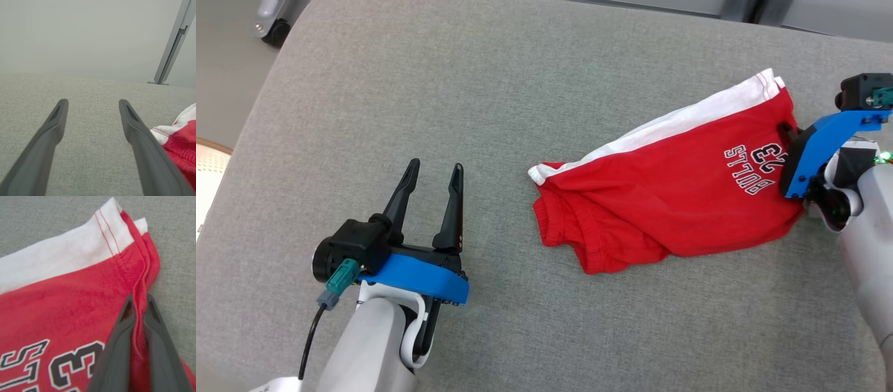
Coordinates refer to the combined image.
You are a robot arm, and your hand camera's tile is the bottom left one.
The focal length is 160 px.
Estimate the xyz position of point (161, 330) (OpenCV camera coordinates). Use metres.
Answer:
(0.028, 0.017, 0.068)

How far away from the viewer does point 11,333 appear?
0.106m

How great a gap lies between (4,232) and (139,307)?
0.158 metres

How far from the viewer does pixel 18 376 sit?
0.303 ft

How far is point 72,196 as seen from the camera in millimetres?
169

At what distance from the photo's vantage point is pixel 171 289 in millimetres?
91

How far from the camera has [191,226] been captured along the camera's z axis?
0.103 m

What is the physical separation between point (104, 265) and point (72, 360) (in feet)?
0.190

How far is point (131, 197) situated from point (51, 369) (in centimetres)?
14.5

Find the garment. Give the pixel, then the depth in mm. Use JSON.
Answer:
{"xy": [31, 310], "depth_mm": 109}

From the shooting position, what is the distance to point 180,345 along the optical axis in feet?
0.257

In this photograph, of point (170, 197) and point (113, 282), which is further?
point (170, 197)

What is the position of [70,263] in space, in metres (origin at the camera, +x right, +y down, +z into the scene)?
(-0.018, -0.021, 0.114)

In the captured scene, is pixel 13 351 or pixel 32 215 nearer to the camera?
pixel 13 351

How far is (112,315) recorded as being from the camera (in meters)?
0.090

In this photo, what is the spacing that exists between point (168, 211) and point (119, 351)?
11.4cm

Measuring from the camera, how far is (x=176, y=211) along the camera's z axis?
0.376 feet
